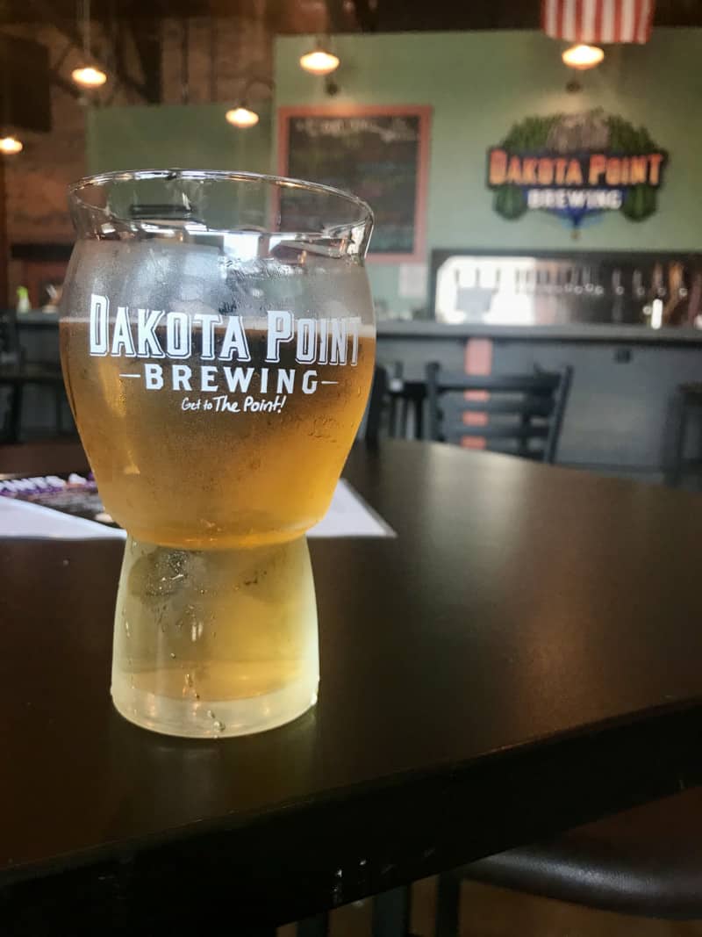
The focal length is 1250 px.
The estimate for the length of the glass rim is 3.1 inches.
The estimate for the length of the glass of beer seen at (214,428) is 5.8 inches.
Measured from the camera, the glass rim is 12.6 inches away.
The vector from the glass base seen at (214,638) to the glass of beer seen at (214,428) has a length of 2.2 inches.
The glass of beer seen at (214,428) lies at roughly 12.5 inches from the camera.
Edge to edge, the glass base spans 2.1 inches.
The real width of the glass of beer seen at (214,428) is roughly 2.8 inches.
